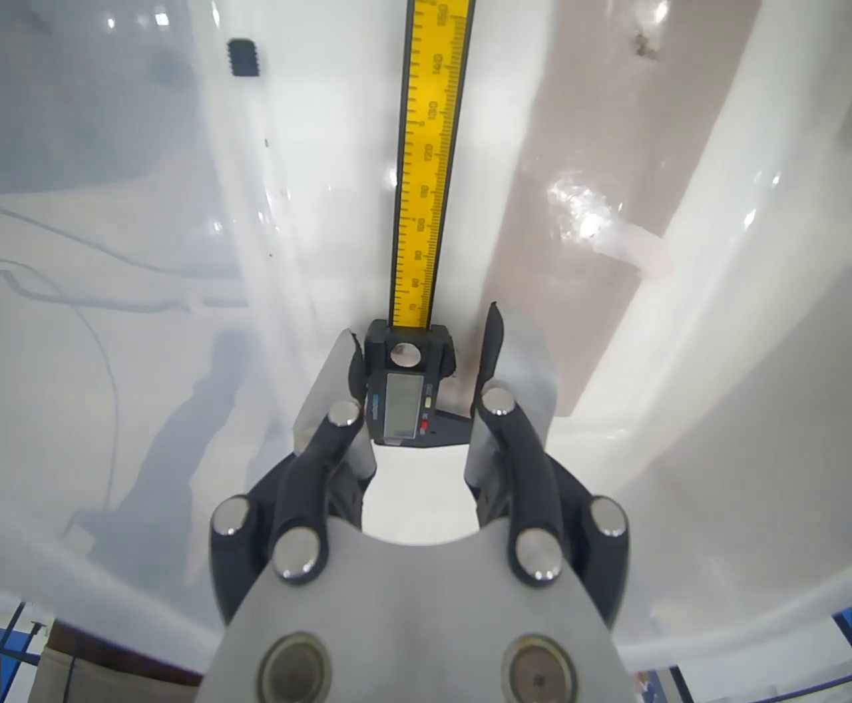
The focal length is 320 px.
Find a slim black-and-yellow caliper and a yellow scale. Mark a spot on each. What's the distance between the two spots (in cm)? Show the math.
Slim black-and-yellow caliper: at (409, 355), depth ≈ 11.3 cm
Yellow scale: at (439, 28), depth ≈ 6.9 cm
Gap across the image ≈ 7.8 cm
Depth gap = 11.3 − 6.9 = 4.4 cm
Straight-line distance = √(gap across the image² + depth gap²) = √(7.8² + 4.4²) = 9.0 cm
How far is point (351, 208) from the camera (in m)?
0.101
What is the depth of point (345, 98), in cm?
8.4
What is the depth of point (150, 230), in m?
0.101
